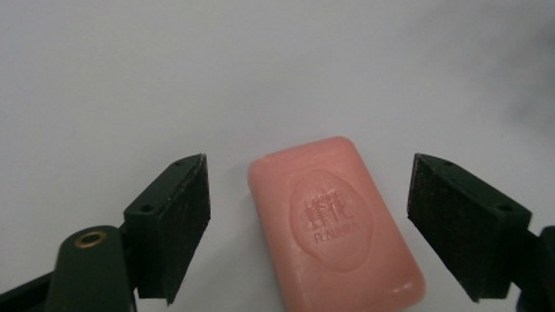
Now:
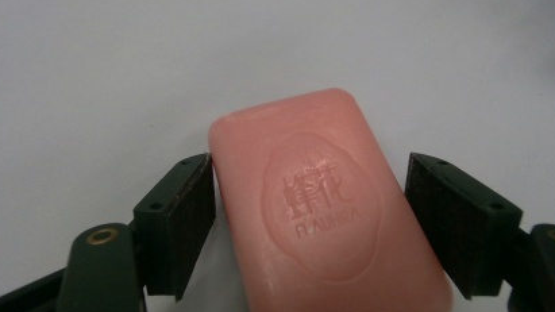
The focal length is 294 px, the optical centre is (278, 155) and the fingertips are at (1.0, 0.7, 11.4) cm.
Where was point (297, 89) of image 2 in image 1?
[311, 134]
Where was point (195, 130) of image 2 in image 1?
[234, 165]
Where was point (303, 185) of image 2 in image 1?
[318, 207]
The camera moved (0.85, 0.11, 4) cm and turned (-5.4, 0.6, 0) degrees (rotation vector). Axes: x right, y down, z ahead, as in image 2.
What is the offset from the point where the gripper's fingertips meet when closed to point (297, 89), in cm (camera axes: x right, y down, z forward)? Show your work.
Same point in image 1: (311, 134)
Lens distortion: small
Without the rotation = (311, 134) rotated by (5.4, -0.6, 0) degrees = (308, 106)
Disparity in y = 106 - 89 = 17 px
Pixels from centre = 106 - 155 = -49 px
Depth = (focal length * move down - pixels from centre * move ahead) / disparity = (294 * 0.11 - (-49) * 4) / 17 = (32.34 - (-196)) / 17 = 228.34 / 17 = 13.4 cm
Right of the camera = (x - centre x) * depth / focal length = (297 - 278) * 13.4 / 294 = 0.9 cm
Down from the camera = (y - centre y) * depth / focal length = (89 - 155) * 13.4 / 294 = -3.0 cm
Offset = (right, down, depth) - fingertips = (0.9, -3.0, 13.4) - (1.0, 0.7, 11.4) = (-0.1, -3.7, 2.0) cm
If I closed now, would that point be between the fingertips? no
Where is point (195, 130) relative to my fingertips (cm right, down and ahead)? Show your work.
Same point in image 1: (234, 165)
Lens distortion: small
Without the rotation = (234, 165) rotated by (5.4, -0.6, 0) degrees = (231, 137)
Disparity in x = 231 - 195 = 36 px
Pixels from centre = 231 - 278 = -47 px
Depth = (focal length * move right - pixels from centre * move ahead) / disparity = (294 * 0.85 - (-47) * 4) / 36 = (249.9 - (-188)) / 36 = 437.9 / 36 = 12.2 cm
Right of the camera = (x - centre x) * depth / focal length = (195 - 278) * 12.2 / 294 = -3.4 cm
Down from the camera = (y - centre y) * depth / focal length = (130 - 155) * 12.2 / 294 = -1.0 cm
Offset = (right, down, depth) - fingertips = (-3.4, -1.0, 12.2) - (1.0, 0.7, 11.4) = (-4.4, -1.7, 0.8) cm
If I closed now, would that point be between the fingertips? maybe
